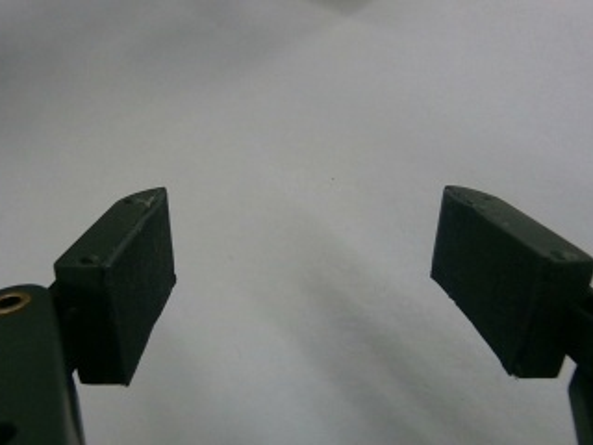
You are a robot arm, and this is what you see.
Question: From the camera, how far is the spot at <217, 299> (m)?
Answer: 0.165 meters

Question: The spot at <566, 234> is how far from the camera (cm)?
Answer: 15.9 centimeters

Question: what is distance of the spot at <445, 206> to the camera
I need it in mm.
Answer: 103 millimeters

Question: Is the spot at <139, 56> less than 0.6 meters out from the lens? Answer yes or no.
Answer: yes

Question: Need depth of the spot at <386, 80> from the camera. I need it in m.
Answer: 0.221 meters

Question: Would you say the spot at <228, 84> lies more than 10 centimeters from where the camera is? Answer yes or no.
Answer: yes

